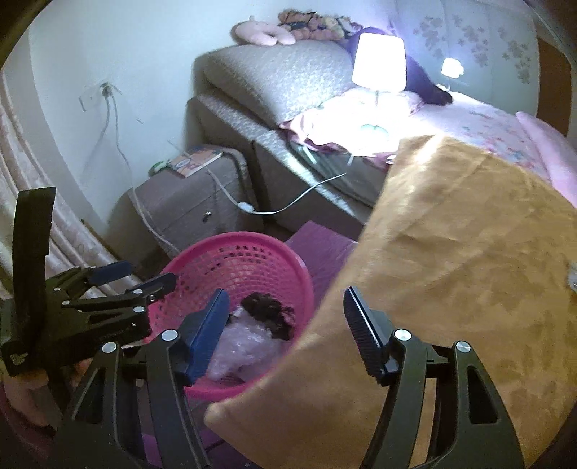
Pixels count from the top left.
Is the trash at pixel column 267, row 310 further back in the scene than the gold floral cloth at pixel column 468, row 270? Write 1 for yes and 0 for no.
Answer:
1
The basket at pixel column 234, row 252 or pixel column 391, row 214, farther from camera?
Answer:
The basket at pixel column 234, row 252 is more distant.
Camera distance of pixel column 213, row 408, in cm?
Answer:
Its depth is about 12.9 centimetres.
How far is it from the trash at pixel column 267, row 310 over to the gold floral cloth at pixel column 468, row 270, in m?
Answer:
roughly 0.263 metres
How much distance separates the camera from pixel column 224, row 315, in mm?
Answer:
That's 103 millimetres.
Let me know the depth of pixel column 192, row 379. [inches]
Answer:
Roughly 2.4 inches from the viewpoint.
